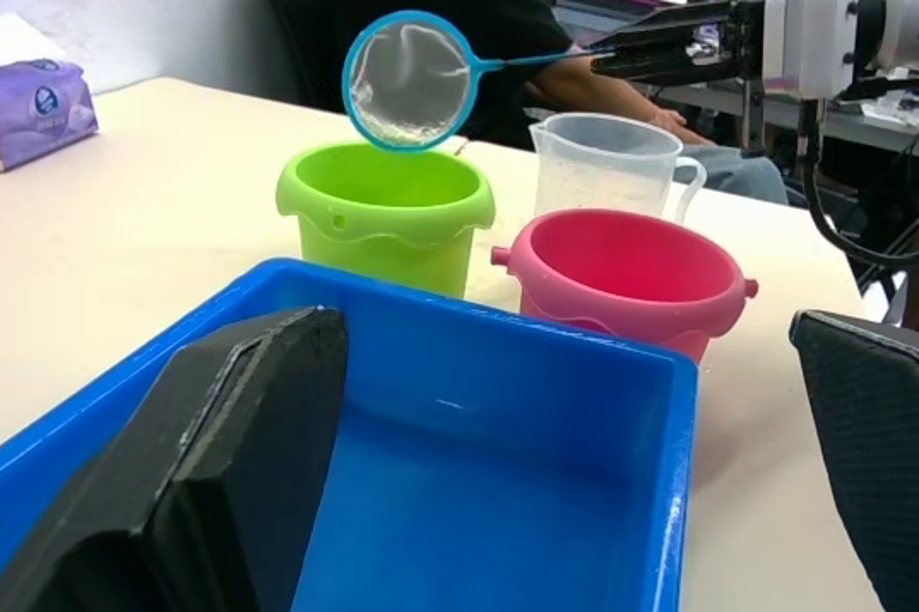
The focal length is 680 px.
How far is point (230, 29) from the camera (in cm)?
87.2
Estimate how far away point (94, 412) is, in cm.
21.9
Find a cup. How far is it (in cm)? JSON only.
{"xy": [606, 161], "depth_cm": 39.0}
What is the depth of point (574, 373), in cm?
28.3
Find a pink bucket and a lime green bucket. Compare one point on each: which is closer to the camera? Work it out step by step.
Pink bucket: at (632, 276), depth ~ 37.7 cm
Lime green bucket: at (389, 216), depth ~ 32.7 cm
Compare the depths: 32.7 < 37.7
Closer to the camera: lime green bucket
